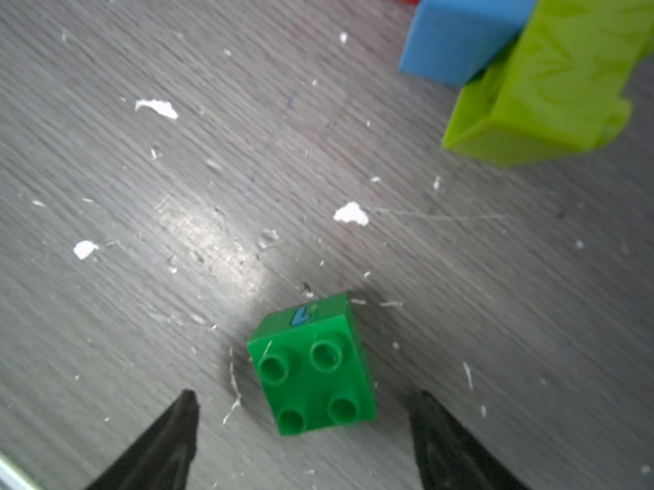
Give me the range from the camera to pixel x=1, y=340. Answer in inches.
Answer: 4.6 inches
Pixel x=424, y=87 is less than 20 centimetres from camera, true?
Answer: yes
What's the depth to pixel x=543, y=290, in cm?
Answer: 8.6 centimetres
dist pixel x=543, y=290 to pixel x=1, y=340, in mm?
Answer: 217 millimetres
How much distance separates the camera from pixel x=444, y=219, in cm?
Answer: 8.6 centimetres
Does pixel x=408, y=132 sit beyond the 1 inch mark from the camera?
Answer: yes
